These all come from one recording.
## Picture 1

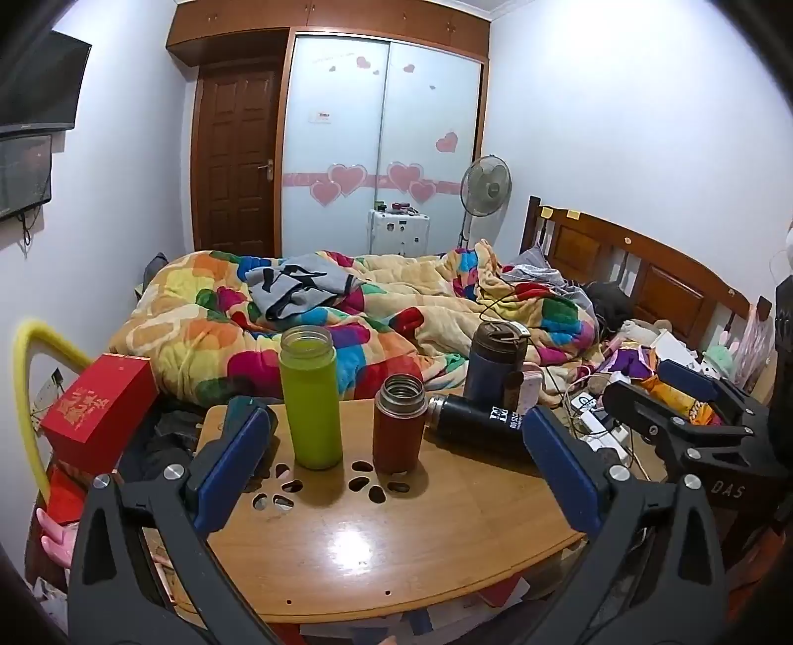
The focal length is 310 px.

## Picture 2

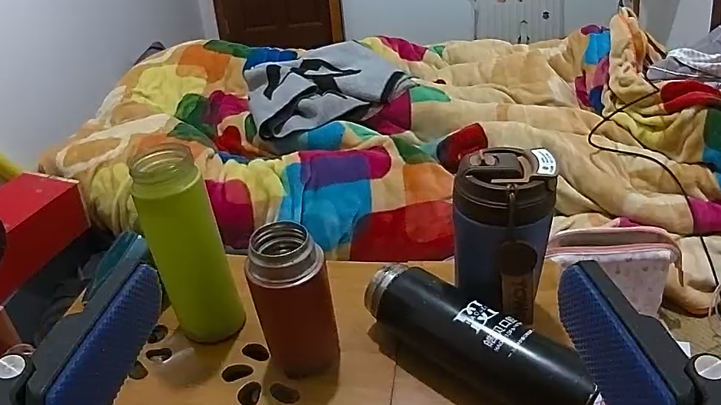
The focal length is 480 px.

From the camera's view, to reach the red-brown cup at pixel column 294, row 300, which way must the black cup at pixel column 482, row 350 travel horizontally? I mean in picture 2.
left
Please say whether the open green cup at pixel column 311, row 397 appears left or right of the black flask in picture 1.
left
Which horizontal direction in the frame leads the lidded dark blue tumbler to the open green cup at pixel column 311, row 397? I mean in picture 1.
left
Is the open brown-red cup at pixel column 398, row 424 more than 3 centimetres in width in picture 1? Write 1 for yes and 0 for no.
1
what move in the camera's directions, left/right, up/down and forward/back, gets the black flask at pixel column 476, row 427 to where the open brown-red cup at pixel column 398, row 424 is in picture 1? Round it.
left 11 centimetres, then up 3 centimetres, then back 7 centimetres
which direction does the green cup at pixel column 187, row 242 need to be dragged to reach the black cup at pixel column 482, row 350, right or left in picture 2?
right
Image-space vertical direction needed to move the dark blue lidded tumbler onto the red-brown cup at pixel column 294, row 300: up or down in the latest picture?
down
